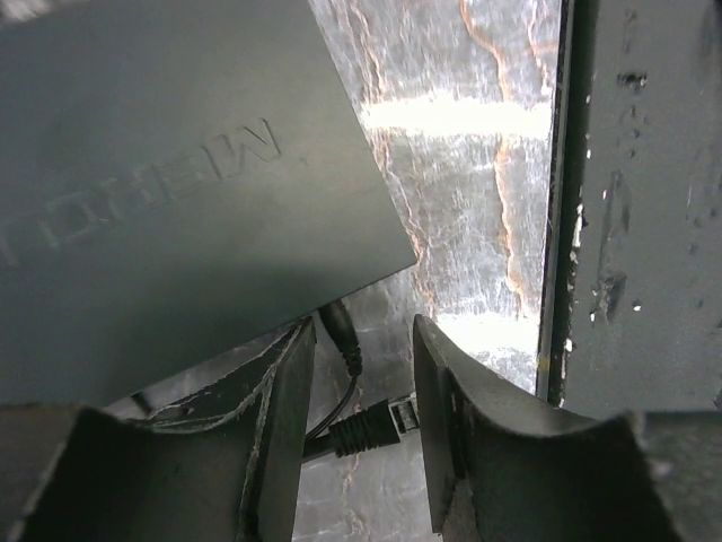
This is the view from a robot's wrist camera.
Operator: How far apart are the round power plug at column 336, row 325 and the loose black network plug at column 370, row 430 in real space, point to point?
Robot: roughly 3.9 cm
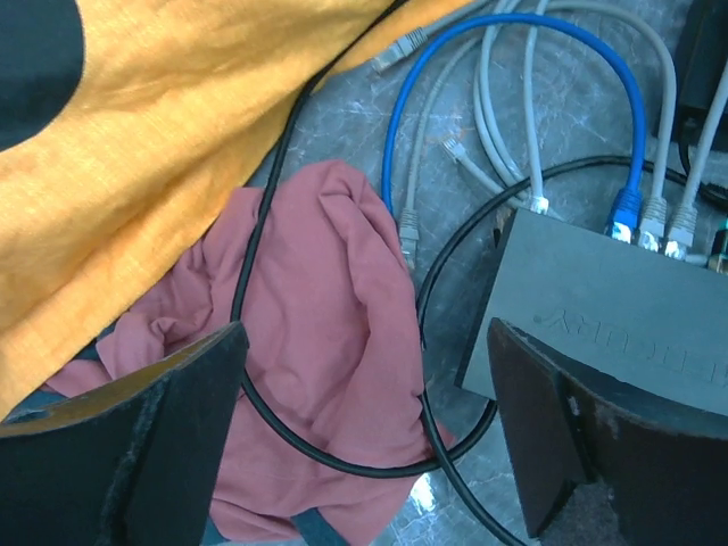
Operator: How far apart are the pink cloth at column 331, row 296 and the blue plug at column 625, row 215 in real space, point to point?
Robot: roughly 17.2 cm
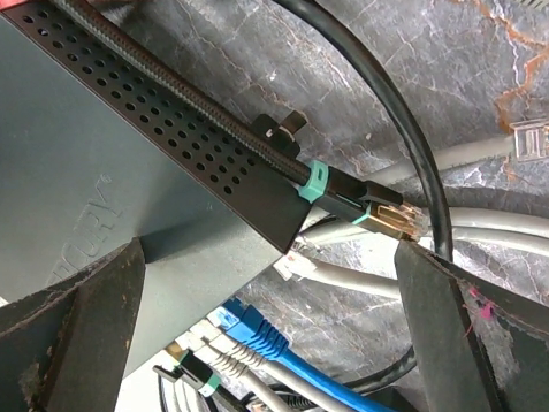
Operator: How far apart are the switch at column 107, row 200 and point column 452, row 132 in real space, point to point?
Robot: roughly 11.6 cm
